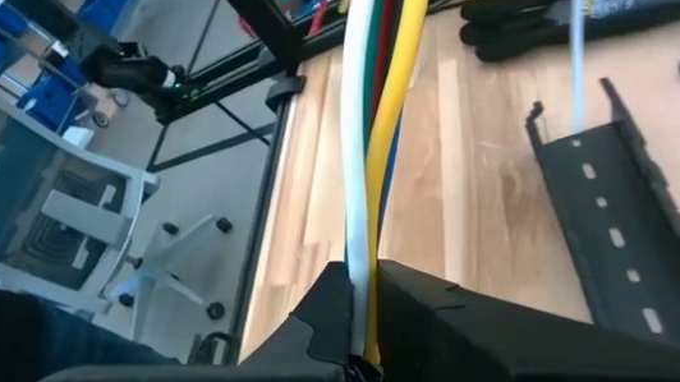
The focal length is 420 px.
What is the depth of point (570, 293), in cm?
24.6
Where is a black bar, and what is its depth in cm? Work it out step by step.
Pixel: (281, 44)
Endpoints: (248, 22), (274, 1)
Size in pixels = √((274 − 248)² + (22 − 1)²) = 33 px
Physical size ≈ 3.9 cm
Depth = focal length × physical size ÷ size in pixels = 420 × 3.9 ÷ 33 = 49.6 cm
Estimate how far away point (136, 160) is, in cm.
279.0
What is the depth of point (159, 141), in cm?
272.3
